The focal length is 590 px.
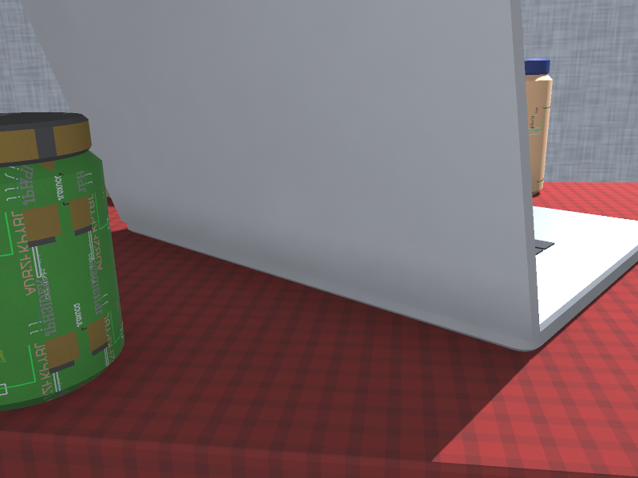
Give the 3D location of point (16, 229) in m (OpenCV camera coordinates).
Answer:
(-0.110, -0.004, 0.214)

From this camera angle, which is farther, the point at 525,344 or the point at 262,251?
the point at 262,251

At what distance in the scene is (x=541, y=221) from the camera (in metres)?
0.450

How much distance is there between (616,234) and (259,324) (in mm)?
265

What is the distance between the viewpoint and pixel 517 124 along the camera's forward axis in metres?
0.213

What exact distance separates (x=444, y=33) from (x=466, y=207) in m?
0.073

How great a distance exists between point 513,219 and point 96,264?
0.172 metres

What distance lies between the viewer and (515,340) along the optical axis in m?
0.271

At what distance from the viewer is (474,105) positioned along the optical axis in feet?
0.724

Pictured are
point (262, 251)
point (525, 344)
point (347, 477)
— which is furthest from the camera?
point (262, 251)

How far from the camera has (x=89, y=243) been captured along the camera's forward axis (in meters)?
0.239

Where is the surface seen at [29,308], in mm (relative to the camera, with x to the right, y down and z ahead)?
(-110, 26, 222)

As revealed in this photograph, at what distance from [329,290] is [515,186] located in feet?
0.479

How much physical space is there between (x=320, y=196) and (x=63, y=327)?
13.9cm

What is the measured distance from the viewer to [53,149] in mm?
222

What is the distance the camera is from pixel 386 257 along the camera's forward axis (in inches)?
11.77

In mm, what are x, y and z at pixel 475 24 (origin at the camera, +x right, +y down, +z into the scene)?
(54, -75, 204)

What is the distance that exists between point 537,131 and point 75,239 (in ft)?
1.512

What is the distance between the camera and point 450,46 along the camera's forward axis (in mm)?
214

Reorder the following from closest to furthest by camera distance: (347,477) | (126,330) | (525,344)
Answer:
(347,477)
(525,344)
(126,330)

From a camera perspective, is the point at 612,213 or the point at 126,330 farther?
the point at 612,213

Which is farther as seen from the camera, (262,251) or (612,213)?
(612,213)

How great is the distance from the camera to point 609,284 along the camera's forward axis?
1.132ft
